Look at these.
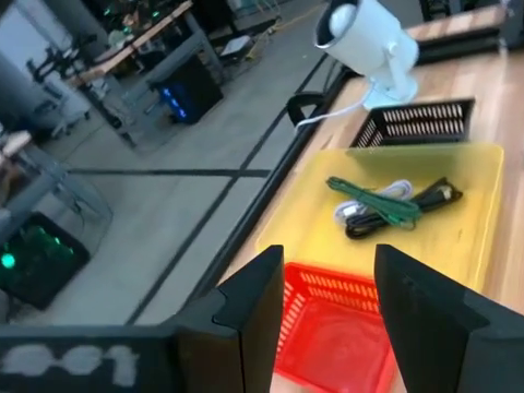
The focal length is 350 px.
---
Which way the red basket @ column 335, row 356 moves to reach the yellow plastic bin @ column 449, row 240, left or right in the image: right.
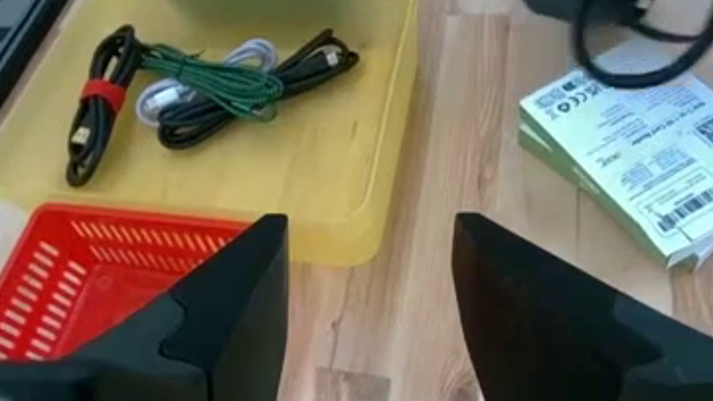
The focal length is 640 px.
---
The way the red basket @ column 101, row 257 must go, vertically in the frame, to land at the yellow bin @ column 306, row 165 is up.
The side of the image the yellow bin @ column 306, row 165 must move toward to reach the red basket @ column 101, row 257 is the left.
